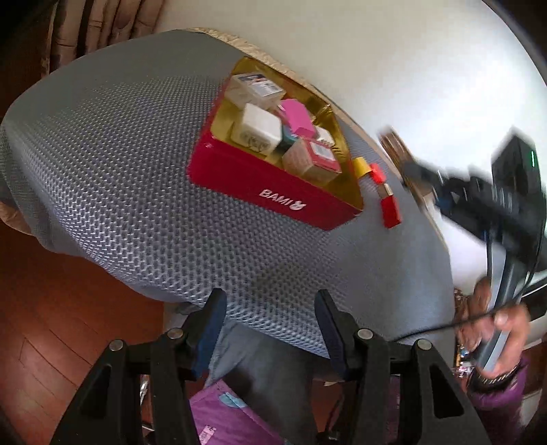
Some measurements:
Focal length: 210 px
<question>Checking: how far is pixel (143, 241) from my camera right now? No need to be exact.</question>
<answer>14 cm.</answer>
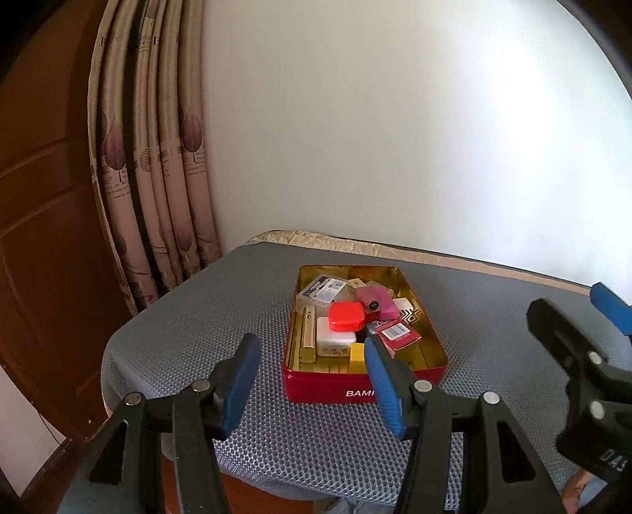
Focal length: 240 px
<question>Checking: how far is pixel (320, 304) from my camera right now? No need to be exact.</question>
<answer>33 cm.</answer>
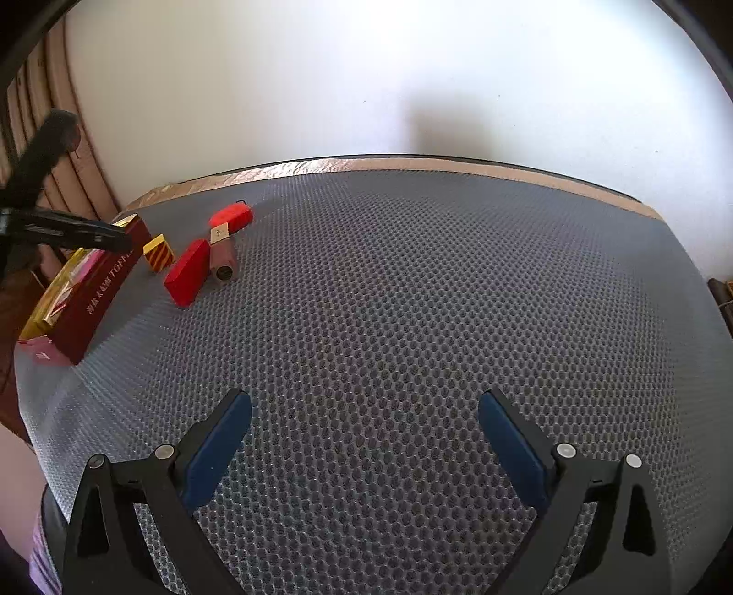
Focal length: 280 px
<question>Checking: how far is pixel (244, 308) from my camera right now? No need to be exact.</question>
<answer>19 cm.</answer>
